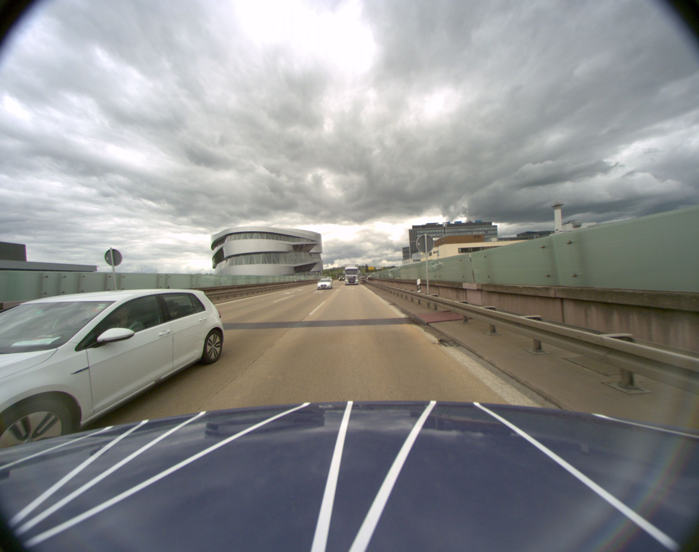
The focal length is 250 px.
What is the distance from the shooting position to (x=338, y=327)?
8079 mm

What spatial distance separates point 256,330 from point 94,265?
88.0 m

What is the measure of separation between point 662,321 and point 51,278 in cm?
1622

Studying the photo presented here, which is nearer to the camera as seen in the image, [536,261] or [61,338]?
[61,338]

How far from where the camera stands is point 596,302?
388 centimetres

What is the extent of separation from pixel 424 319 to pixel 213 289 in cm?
1744

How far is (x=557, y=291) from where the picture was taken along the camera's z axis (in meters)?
4.85

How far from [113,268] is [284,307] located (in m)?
7.64

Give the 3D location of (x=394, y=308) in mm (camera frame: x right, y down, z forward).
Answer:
(2086, 1410, 11740)

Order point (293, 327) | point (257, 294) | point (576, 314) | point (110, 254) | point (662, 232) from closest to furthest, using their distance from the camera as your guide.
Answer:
point (662, 232) → point (576, 314) → point (293, 327) → point (110, 254) → point (257, 294)

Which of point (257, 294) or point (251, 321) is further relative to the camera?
point (257, 294)

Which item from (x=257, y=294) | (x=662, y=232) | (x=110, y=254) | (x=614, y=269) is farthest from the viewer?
(x=257, y=294)

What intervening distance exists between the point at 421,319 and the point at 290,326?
4517 millimetres

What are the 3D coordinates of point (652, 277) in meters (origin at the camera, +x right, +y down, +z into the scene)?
(3.98, -0.02, 3.24)

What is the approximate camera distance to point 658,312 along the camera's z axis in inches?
123

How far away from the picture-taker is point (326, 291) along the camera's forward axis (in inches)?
1092

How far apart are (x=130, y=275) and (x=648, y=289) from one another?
17.4 meters

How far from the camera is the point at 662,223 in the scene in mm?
3039

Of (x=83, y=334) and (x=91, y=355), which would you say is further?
(x=83, y=334)

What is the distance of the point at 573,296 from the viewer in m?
4.32

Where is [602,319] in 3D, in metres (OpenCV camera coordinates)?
(4.03, 0.65, 3.92)

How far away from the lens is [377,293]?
2122cm

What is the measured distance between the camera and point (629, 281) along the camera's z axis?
3.55m
